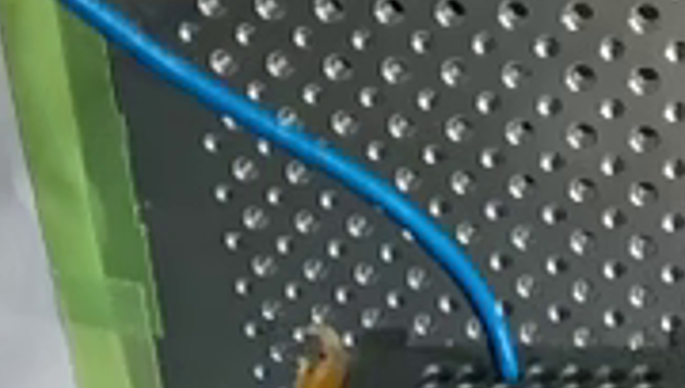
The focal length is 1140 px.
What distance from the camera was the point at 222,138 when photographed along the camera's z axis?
1.344 ft

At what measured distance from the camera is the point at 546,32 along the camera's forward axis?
0.35m

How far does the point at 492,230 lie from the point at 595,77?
6.8 cm

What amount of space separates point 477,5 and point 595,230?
0.279ft

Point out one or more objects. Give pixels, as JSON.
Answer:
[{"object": "blue cable", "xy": [184, 77]}]

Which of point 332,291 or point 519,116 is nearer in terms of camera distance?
point 519,116

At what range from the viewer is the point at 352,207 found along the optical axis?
0.41 m

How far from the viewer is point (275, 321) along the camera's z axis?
44.4cm

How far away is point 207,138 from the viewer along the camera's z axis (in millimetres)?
412

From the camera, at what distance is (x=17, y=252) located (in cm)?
47.5

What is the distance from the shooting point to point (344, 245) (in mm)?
418

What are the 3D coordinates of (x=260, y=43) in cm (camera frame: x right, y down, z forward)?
(-2.6, -4.9, 38.6)

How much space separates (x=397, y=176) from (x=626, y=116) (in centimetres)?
8.3

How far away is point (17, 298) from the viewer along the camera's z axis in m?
0.49

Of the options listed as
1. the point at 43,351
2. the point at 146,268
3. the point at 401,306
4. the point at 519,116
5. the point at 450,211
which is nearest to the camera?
the point at 519,116

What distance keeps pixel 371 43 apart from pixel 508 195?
0.220ft

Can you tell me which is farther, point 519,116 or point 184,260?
point 184,260

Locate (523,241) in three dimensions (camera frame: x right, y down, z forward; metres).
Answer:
(0.062, 0.016, 0.391)
